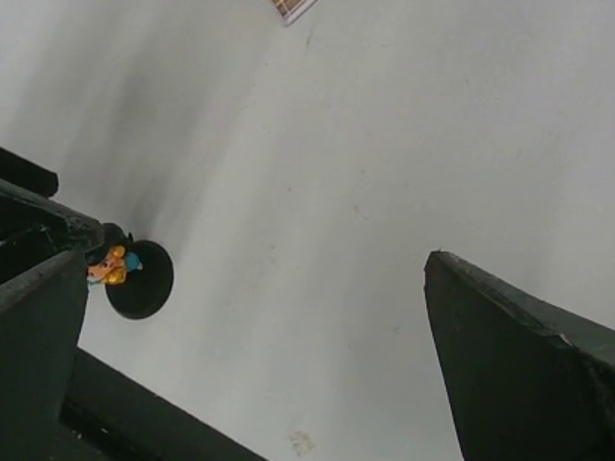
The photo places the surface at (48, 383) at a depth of 12.0 cm.
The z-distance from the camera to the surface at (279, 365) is 30.5 cm.
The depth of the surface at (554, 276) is 27.4 cm.
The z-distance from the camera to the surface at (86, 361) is 34.7 cm.
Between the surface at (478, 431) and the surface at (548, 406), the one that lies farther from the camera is the surface at (478, 431).
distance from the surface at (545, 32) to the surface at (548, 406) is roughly 25.8 cm
